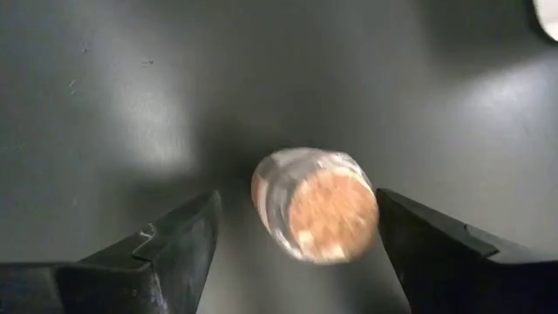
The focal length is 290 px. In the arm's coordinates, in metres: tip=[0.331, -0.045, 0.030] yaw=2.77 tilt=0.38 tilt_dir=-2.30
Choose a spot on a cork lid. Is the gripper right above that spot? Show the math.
Cork lid: at (334, 206)
Spot straight below the gripper: (304, 203)
Error right in the image ~ 0.006 m
Error up in the image ~ 0.002 m
Image right, in the arm's axes = (cos(yaw), sin(yaw)) = (cos(2.77), sin(2.77)) = (-0.932, 0.363)
Image up, in the arm's axes = (-sin(yaw), cos(yaw)) = (-0.363, -0.932)
Move = error right * image right + error up * image up = 0.006 * (-0.932, 0.363) + 0.002 * (-0.363, -0.932) = (-0.006, 0.000) m
Goal = tip + move = (0.331, -0.045) + (-0.006, 0.000) = (0.325, -0.045) m
Distance to move = sqrt((-0.006)**2 + 0.000**2) = 0.006 m
Lined up (within 0.02 m)? 0.006 < 0.02, so yes
